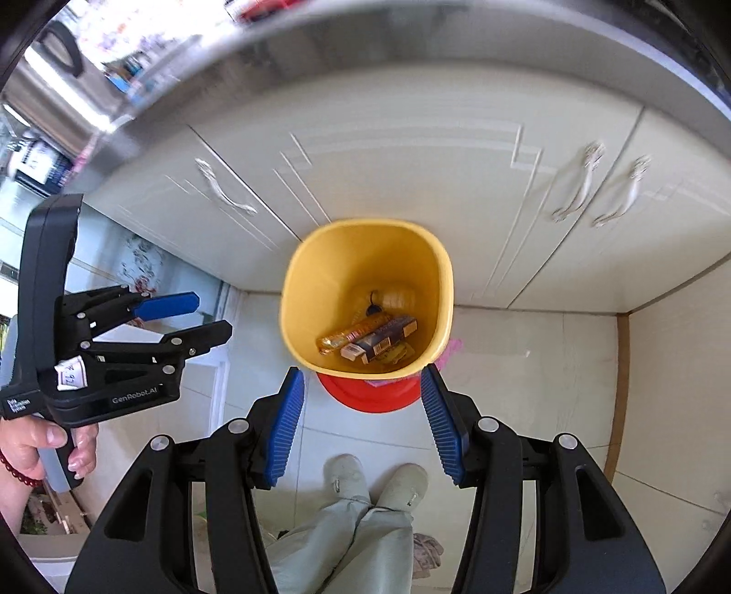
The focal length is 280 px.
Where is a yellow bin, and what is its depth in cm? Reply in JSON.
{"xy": [346, 261], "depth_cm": 47.7}
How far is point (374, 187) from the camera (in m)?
0.309
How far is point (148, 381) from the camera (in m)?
0.102
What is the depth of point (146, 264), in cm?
63.3
